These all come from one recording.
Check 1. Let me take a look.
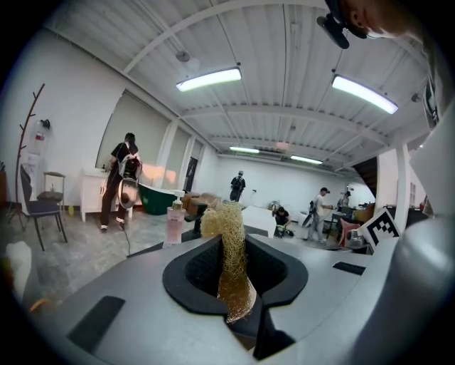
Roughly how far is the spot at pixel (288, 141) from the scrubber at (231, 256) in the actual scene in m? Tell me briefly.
4.10 meters

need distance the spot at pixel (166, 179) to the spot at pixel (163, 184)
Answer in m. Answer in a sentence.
My estimate is 0.20 meters.

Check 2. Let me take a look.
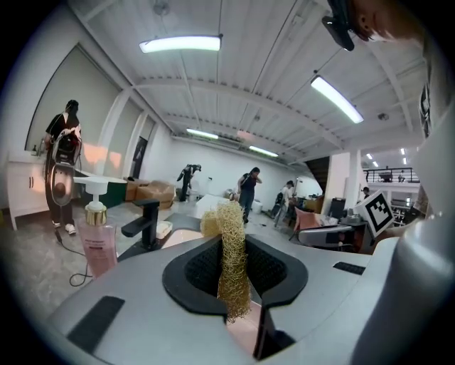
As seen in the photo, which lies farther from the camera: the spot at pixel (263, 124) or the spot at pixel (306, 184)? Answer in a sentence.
The spot at pixel (306, 184) is further away.

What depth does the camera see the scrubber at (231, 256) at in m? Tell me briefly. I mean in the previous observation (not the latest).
Roughly 0.08 meters.

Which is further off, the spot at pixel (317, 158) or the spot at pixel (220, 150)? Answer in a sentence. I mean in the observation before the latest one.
The spot at pixel (220, 150) is further.

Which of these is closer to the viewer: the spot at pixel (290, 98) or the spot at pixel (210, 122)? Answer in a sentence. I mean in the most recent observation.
That's the spot at pixel (290, 98).

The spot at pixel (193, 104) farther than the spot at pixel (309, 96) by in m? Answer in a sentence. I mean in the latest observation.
The gap is 0.90 meters.

